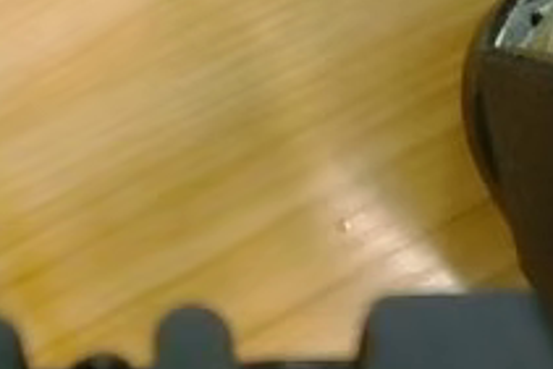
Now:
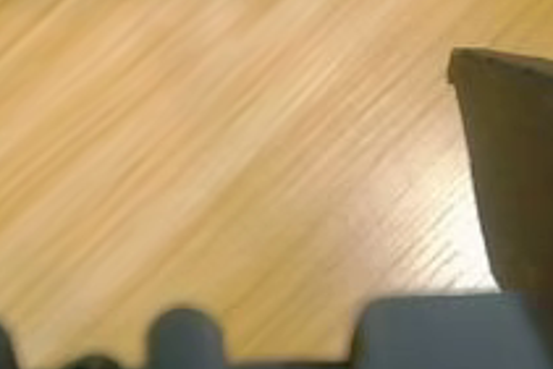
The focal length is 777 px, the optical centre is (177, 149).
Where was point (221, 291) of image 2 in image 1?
out of view
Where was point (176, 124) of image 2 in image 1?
out of view
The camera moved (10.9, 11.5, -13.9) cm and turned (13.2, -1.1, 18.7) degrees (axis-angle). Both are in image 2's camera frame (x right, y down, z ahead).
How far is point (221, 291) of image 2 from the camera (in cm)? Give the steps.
Same point in image 1: out of view, so can't triangulate
Depth ≈ 25.8 cm
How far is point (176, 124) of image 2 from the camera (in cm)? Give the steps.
Same point in image 1: out of view, so can't triangulate
Depth ≈ 27.5 cm
